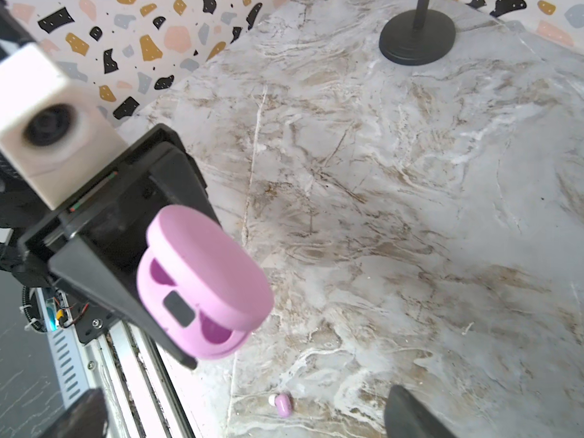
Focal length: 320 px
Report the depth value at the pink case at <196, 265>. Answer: 12.4 centimetres
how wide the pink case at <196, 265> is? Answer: 5.4 centimetres
